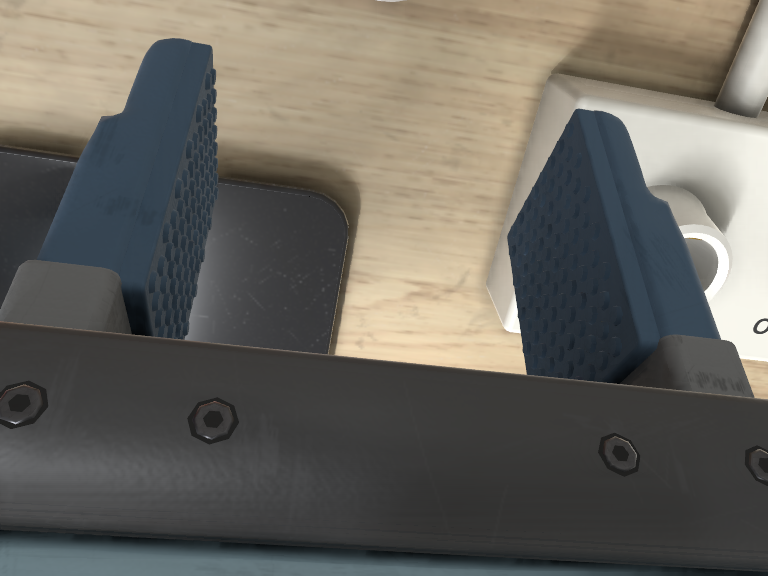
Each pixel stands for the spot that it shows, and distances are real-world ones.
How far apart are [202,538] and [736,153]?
0.868 ft

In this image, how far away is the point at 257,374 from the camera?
0.217 feet

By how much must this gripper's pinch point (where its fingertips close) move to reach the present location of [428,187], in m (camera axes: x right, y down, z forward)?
(0.021, -0.021, 0.172)

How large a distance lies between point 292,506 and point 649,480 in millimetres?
38

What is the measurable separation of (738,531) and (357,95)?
0.794 ft

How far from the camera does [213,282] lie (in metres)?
0.30

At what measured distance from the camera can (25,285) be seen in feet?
0.24

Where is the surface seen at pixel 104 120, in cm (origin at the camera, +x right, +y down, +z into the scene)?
(-4.1, -2.5, 9.3)

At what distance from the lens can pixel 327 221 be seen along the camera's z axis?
0.29 meters

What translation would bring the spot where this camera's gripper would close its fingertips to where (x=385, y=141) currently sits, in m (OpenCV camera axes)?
(0.001, -0.039, 0.159)

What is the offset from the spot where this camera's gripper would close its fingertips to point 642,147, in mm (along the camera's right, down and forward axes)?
(103, -28, 122)

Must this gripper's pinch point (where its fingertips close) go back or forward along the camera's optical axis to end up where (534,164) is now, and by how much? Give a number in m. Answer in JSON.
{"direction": "forward", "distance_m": 0.150}

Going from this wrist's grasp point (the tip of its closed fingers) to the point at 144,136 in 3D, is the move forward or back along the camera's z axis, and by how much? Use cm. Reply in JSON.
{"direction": "back", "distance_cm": 3.7}

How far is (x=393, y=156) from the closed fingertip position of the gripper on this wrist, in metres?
0.17

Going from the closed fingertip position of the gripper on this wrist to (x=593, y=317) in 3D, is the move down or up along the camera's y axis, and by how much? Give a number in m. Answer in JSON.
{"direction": "down", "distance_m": 0.032}

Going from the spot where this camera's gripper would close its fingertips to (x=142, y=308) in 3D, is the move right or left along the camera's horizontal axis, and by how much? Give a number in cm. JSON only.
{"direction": "left", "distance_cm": 3.1}

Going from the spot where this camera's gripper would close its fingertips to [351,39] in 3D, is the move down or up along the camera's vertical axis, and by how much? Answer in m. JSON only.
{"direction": "up", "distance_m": 0.077}

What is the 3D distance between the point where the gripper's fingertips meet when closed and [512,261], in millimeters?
39

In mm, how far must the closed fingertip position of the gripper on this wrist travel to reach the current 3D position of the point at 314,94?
160

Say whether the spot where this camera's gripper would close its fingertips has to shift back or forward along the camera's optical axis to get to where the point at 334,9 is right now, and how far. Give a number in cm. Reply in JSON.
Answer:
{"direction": "forward", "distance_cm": 13.0}
